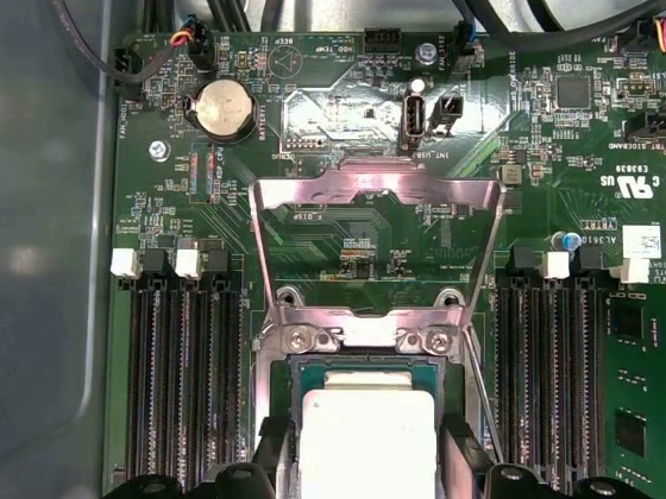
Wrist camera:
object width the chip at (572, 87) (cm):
1.1
